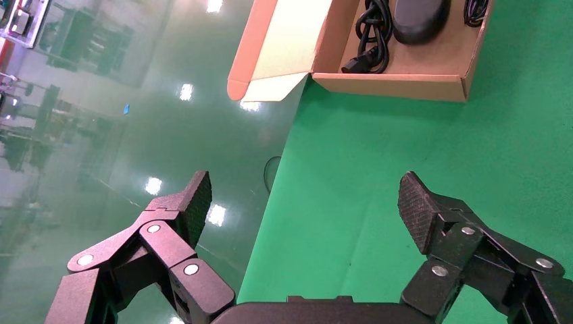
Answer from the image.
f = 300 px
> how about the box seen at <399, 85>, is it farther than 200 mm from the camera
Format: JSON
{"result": true}
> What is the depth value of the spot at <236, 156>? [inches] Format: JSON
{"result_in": 23.0}
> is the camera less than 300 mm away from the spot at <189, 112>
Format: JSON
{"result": false}
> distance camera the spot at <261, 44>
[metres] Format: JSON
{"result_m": 0.517}
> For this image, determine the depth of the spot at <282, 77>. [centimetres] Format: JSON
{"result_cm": 45.8}
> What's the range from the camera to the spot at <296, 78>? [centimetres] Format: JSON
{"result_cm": 41.0}
